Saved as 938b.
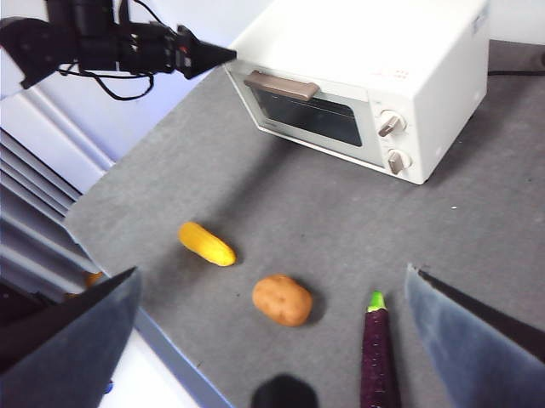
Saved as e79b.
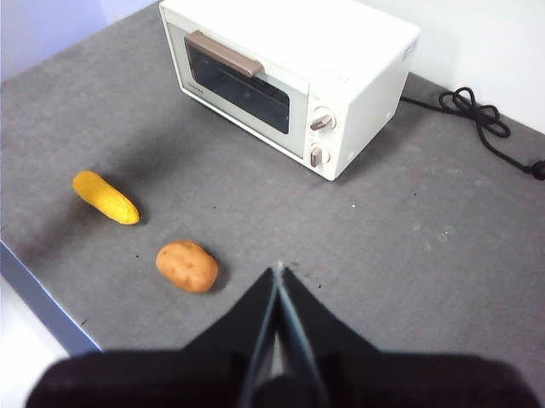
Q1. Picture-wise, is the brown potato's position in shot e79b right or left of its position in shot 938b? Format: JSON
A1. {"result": "left"}

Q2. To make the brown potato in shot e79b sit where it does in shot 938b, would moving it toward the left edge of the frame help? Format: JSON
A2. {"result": "no"}

